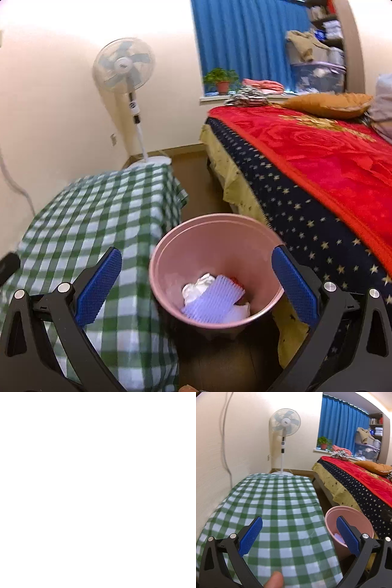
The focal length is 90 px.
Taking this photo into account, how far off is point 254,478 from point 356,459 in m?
2.018

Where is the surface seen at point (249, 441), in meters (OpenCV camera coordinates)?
(-0.349, -0.369, 0.581)

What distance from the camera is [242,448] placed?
506mm

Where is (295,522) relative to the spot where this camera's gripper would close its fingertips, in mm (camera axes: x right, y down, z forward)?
(-4, 80, 185)

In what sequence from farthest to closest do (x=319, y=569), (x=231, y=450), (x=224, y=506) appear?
(x=231, y=450) > (x=224, y=506) > (x=319, y=569)

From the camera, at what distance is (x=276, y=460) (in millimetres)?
1610

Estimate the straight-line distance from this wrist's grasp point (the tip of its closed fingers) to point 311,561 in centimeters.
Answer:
16.5

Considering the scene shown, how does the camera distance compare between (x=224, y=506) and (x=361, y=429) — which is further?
(x=361, y=429)

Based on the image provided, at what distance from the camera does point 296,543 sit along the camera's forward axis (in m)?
0.242

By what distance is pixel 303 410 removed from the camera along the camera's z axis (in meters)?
1.160

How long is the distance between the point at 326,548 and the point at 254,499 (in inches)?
14.17

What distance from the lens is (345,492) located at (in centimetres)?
54.4

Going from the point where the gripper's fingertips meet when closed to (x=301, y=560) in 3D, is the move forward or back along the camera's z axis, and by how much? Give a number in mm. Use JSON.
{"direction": "forward", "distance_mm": 60}

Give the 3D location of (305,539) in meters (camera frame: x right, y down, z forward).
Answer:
(0.032, 0.149, 0.254)

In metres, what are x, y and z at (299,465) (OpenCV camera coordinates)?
(0.091, -0.460, 1.683)

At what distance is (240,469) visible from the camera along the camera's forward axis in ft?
1.778

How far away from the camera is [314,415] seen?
3.982ft

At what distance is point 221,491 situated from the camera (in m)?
0.348

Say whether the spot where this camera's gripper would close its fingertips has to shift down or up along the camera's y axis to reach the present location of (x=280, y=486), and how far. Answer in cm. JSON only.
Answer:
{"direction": "up", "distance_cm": 5.9}

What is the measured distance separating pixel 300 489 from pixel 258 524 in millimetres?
437

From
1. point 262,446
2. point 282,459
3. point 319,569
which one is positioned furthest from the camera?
point 282,459

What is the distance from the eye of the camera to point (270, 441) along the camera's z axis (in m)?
1.281

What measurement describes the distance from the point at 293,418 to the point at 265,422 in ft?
1.321

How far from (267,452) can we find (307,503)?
112.2cm

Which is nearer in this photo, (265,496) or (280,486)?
(265,496)

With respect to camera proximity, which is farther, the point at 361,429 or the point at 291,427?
the point at 361,429

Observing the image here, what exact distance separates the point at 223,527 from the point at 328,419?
8.709 feet
